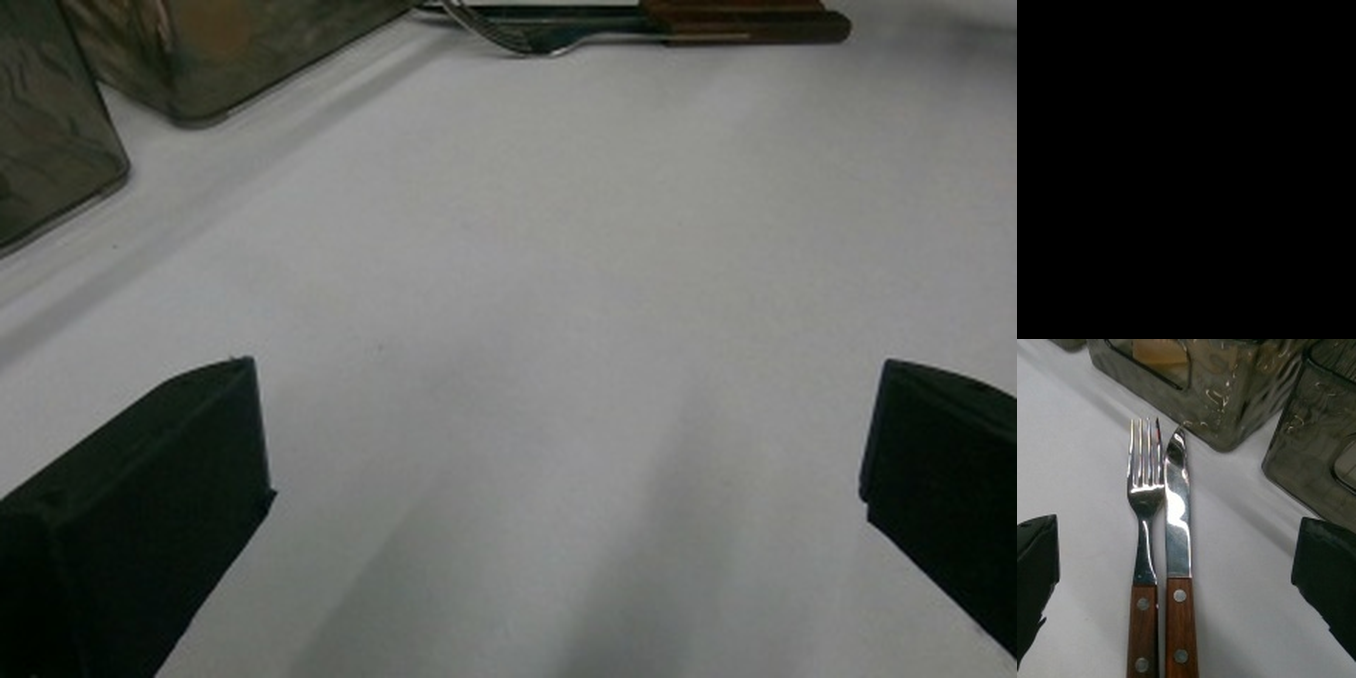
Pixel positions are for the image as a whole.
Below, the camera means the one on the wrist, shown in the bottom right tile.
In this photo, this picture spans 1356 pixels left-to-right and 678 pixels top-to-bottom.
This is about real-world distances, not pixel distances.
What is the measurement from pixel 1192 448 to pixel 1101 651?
13.5cm

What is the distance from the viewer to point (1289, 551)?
17.3cm

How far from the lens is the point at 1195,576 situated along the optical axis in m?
0.164

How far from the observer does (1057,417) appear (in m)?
0.222

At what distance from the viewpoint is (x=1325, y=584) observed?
8.7cm

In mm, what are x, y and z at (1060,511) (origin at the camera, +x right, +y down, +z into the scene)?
(-78, 2, 181)

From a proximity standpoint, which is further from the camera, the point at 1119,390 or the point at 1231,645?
the point at 1119,390

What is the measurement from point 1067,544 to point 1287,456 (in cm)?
13.2

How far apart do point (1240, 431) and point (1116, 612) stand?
130 millimetres

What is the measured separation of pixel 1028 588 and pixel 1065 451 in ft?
0.508

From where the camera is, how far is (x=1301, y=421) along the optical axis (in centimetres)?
15.3

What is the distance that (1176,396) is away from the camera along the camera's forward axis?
0.199 m

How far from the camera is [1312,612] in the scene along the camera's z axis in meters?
0.157

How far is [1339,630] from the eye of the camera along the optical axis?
8.2 cm

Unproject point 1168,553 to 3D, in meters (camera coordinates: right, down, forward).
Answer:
(-0.010, 0.024, 0.164)

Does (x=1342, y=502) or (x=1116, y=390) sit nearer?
(x=1342, y=502)

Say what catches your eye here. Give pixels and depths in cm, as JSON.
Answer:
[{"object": "fork", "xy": [1144, 490], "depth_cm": 18.7}, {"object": "knife", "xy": [1177, 509], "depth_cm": 18.0}]

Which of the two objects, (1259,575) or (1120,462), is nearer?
(1259,575)
